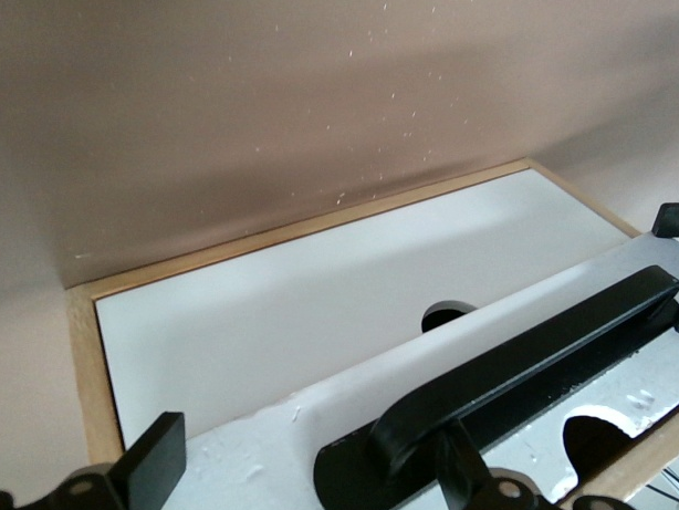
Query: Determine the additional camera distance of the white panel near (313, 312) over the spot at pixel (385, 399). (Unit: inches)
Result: Estimated 3 inches.
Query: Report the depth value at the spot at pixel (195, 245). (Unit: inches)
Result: Looks like 9 inches.
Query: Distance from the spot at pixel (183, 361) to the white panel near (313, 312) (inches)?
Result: Best guess: 3 inches.
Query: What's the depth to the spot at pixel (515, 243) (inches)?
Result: The camera is 11 inches from the spot at pixel (515, 243).
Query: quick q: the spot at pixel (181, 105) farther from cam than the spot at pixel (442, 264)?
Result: no
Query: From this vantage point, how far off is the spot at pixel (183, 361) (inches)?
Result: Close to 8 inches.
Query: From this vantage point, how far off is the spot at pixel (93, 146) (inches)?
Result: Depth: 7 inches.
